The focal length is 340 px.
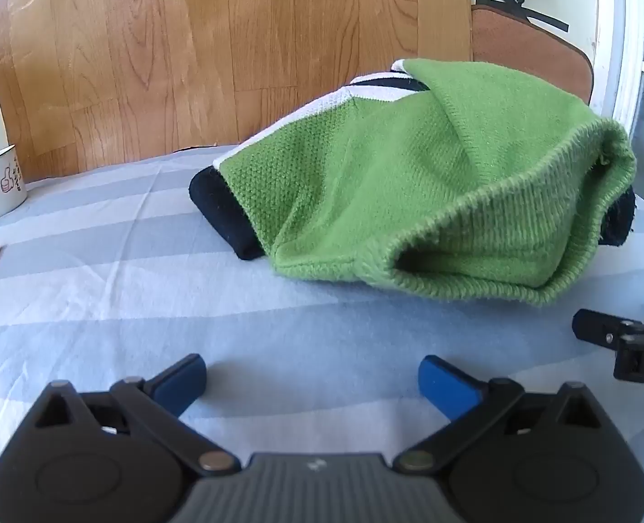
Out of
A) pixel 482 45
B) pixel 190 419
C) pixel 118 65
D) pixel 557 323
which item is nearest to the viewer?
pixel 190 419

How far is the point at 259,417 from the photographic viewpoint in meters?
0.14

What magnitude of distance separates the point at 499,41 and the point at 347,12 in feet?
0.89

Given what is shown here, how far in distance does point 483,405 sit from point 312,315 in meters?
0.13

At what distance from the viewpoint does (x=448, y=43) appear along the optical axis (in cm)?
43.9

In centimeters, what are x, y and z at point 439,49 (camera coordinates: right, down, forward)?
(19.0, -34.6, 44.5)

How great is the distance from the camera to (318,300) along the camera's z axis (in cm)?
20.4

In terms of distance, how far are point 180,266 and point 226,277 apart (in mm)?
40

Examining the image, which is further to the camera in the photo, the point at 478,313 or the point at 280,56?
the point at 280,56

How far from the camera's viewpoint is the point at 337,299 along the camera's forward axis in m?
0.20

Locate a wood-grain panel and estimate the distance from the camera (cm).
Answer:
(172,51), 39.7 cm

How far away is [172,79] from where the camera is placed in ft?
1.40

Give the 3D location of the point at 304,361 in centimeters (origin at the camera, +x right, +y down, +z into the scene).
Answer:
(-0.9, 5.1, 16.9)

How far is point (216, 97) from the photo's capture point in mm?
458

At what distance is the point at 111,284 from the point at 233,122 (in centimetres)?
36.0

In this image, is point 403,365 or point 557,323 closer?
point 403,365

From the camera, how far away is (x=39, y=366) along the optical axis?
149mm

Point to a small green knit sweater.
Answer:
(399, 187)

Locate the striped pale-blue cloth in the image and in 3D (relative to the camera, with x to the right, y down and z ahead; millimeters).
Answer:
[126, 287], at (-137, 17, 210)

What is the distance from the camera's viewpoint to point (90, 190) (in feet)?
1.14
